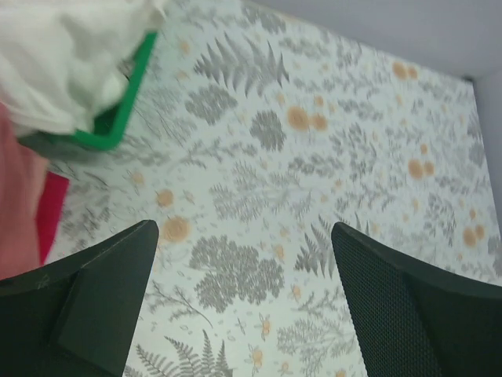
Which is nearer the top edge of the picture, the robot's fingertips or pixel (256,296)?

the robot's fingertips

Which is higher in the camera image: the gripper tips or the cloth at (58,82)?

the cloth at (58,82)

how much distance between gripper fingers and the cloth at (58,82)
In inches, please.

approx. 8 inches

